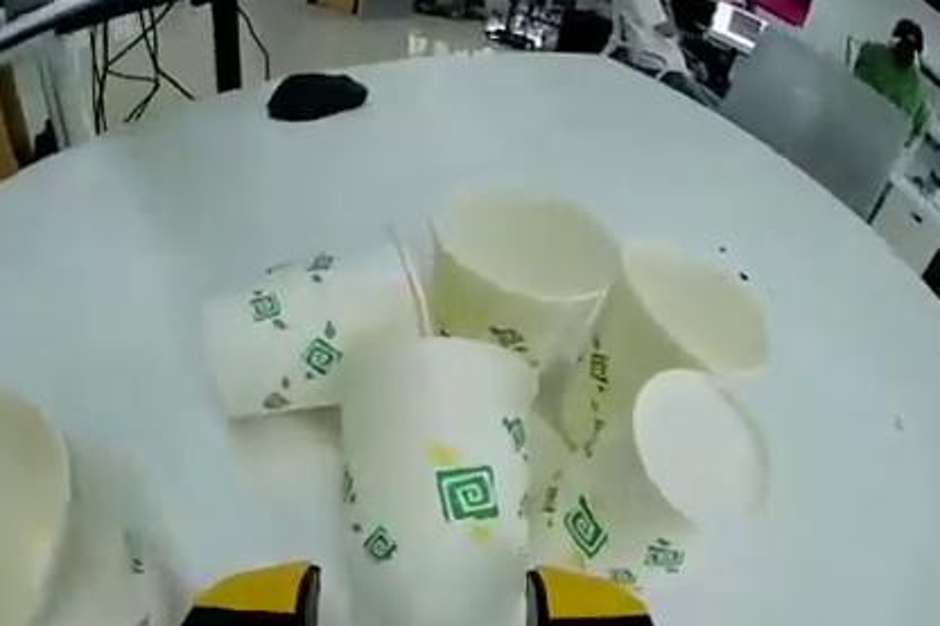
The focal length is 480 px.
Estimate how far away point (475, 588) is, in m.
0.115
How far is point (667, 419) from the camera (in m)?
0.120
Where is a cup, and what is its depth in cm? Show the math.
Pixel: (529, 263)
Endpoints: (435, 241), (598, 302)
Apparent span = √((598 - 435)² + (302 - 241)²) = 174 px
Real span ≈ 5.9 cm
Distance = focal length × real span / apparent span = 480 × 5.9 / 174 = 16.3 cm
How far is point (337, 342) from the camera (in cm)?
16.4
